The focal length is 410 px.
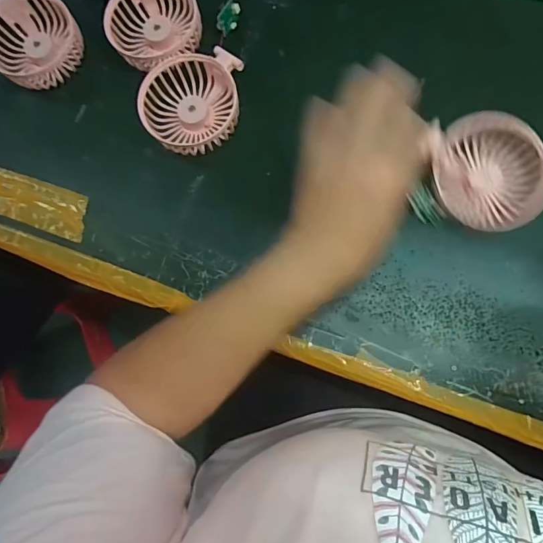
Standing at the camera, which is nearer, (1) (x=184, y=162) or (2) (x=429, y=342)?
(2) (x=429, y=342)

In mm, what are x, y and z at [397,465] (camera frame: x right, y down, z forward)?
(80, 123, 253)

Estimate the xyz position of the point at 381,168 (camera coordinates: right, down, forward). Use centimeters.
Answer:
(7.5, -7.0, 27.8)

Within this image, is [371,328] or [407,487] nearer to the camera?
[407,487]

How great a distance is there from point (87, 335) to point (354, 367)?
762 millimetres

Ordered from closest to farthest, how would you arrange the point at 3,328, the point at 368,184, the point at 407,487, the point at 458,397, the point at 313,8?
the point at 407,487 < the point at 368,184 < the point at 458,397 < the point at 313,8 < the point at 3,328

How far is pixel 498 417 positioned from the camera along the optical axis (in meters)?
0.33

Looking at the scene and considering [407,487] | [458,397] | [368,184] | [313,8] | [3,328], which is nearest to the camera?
[407,487]

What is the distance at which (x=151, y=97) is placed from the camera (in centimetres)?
39.4

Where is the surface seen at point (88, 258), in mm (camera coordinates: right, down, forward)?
(-171, -12, 396)

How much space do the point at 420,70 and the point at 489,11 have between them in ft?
0.27

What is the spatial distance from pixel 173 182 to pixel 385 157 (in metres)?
0.21

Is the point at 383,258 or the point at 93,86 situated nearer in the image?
the point at 383,258

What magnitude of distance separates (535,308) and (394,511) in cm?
21.8

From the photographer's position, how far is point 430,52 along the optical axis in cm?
41.3

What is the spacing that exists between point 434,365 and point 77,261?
33.6 centimetres

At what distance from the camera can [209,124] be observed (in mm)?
402

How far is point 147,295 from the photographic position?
1.256 ft

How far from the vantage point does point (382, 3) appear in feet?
1.36

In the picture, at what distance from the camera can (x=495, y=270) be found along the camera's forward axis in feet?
1.14

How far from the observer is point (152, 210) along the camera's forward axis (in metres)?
0.40

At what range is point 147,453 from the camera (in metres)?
0.27

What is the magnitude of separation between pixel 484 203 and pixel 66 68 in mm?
423
